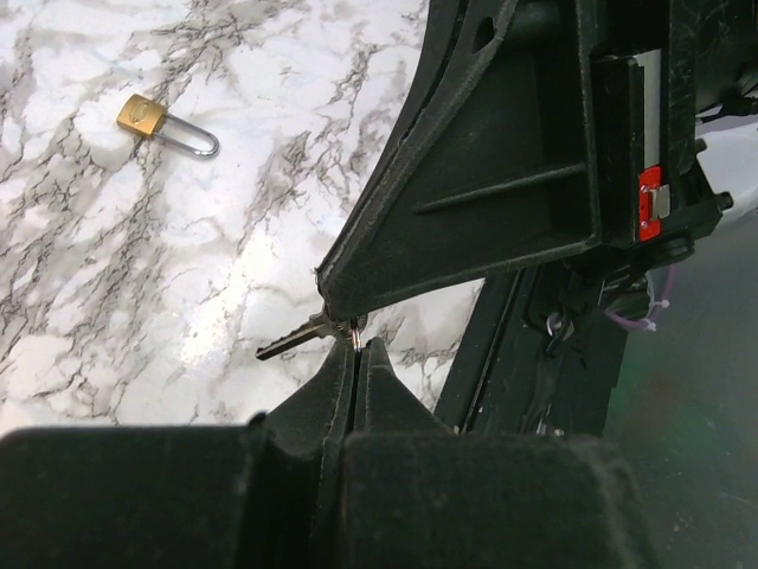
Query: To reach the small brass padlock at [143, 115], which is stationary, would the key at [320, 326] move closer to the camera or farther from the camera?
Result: farther
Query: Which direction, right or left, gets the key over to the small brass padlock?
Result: left
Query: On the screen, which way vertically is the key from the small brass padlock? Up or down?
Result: down
